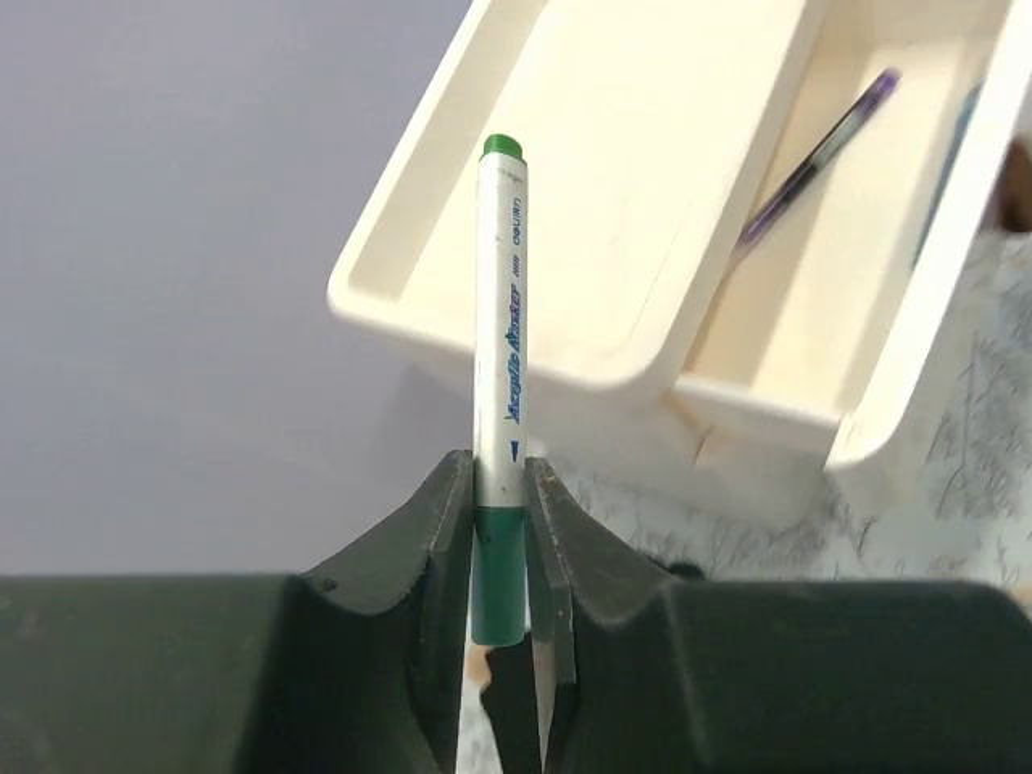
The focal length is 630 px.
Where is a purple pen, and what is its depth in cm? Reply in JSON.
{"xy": [882, 87], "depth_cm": 32.3}
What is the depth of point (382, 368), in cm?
48.9
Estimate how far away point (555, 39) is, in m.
0.38
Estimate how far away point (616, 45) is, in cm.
34.9
